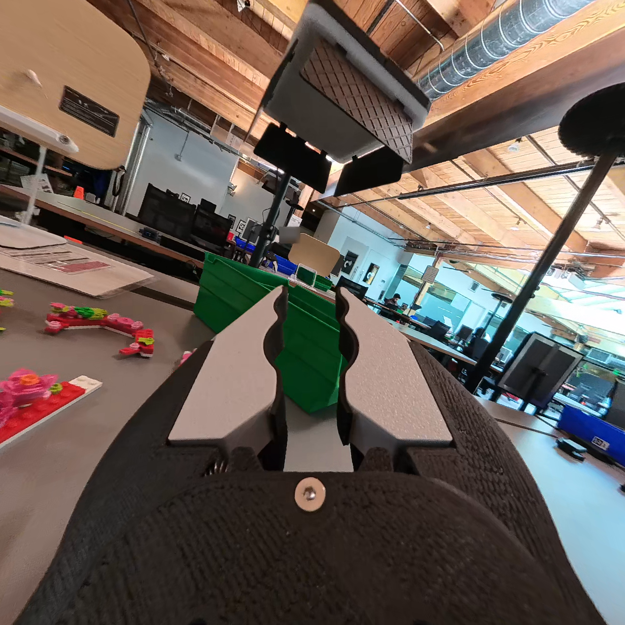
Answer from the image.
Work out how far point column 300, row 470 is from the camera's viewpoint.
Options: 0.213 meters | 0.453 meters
0.213 meters

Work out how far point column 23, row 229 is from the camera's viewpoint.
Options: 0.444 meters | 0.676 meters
0.444 meters

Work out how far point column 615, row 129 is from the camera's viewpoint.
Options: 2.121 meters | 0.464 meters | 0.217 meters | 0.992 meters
0.992 meters

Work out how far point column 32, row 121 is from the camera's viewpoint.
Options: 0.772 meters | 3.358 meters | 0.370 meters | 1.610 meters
0.370 meters

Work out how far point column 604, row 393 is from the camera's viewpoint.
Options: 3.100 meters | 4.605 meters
4.605 meters

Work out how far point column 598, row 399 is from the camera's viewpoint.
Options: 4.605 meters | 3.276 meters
4.605 meters

